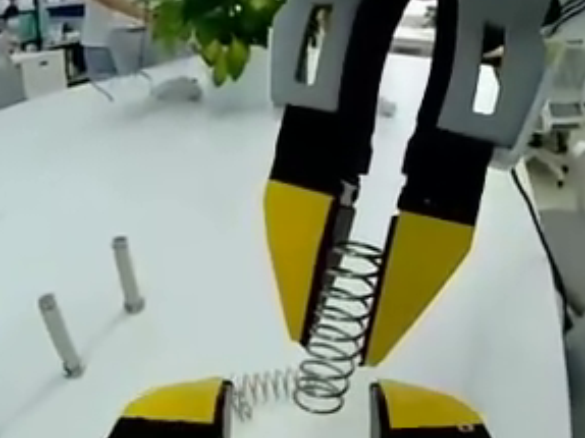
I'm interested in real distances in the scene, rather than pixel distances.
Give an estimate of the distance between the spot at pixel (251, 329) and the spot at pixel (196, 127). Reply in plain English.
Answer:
The segment joining the spot at pixel (251, 329) and the spot at pixel (196, 127) has a length of 20.3 inches.
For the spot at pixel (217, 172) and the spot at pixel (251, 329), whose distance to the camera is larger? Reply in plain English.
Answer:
Out of the spot at pixel (217, 172) and the spot at pixel (251, 329), the one further from the camera is the spot at pixel (217, 172).
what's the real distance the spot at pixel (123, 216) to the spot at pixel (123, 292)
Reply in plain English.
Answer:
A straight line from the spot at pixel (123, 216) to the spot at pixel (123, 292) would be 6.3 inches long.
